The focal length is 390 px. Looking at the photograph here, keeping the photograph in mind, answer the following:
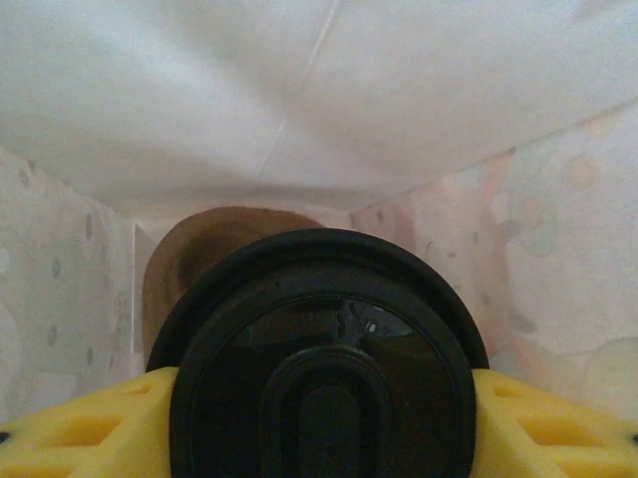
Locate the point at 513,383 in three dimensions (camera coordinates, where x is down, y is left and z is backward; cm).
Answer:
(3.0, -4.1, -8.3)

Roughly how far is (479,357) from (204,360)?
0.07m

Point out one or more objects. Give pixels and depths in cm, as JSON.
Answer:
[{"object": "takeout coffee", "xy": [320, 378], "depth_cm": 8.2}]

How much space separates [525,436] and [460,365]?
0.02 m

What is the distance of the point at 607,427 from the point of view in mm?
65

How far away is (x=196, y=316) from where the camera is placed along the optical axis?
96mm

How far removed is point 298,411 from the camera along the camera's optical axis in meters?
0.08

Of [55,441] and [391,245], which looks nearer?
[55,441]

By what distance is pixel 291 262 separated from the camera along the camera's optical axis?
0.310ft

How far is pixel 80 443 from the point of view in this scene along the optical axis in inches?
2.54

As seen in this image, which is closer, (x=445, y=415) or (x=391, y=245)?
(x=445, y=415)

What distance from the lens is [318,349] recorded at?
8.1 centimetres

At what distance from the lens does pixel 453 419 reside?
68mm

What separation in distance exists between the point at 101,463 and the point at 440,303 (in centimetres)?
7.7

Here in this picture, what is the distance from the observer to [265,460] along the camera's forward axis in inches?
3.18

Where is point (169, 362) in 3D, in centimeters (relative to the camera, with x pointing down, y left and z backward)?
(2.9, 3.6, -9.5)

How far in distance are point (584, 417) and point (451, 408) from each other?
0.02 metres
